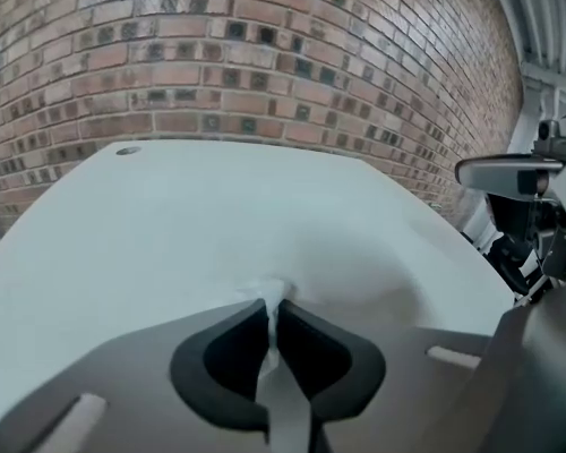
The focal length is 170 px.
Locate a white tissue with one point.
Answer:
[272,295]

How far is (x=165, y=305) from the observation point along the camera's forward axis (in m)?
0.10

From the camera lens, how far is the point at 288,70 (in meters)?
0.34

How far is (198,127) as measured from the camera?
37.4 centimetres

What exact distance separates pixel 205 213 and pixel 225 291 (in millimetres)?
93

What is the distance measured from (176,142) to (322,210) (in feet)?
1.27

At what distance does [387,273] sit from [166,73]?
1.865 feet

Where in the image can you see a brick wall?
(247, 28)

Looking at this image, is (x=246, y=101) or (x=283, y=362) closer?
(x=283, y=362)

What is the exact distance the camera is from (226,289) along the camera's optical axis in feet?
0.41

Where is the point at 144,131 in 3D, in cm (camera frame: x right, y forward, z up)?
(-36.1, 32.6, 24.6)

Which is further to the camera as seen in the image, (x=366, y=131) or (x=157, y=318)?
(x=366, y=131)

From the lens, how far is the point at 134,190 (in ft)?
0.58

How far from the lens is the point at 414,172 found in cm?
76.1

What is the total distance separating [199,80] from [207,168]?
0.26 metres

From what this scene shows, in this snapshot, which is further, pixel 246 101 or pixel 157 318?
pixel 246 101

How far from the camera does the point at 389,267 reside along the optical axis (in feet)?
0.57

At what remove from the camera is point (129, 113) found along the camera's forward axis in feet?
0.92

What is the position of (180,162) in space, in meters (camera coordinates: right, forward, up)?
(-0.184, 0.263, 0.115)
